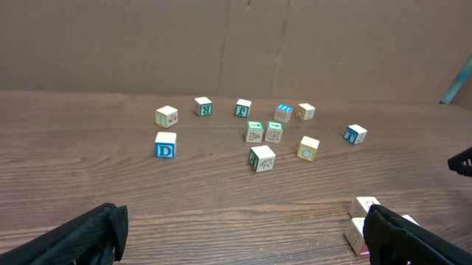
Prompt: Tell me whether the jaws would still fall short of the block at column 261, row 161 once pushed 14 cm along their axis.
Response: yes

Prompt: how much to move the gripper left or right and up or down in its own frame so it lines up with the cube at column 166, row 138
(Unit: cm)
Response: left 11.0 cm and down 10.1 cm

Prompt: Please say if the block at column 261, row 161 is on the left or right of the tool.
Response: right

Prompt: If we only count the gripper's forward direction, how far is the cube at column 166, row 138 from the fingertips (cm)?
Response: ~26.3 cm

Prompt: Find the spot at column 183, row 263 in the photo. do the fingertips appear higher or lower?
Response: higher

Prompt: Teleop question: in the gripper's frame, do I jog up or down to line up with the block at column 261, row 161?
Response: down

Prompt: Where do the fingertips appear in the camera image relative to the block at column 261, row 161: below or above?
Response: below

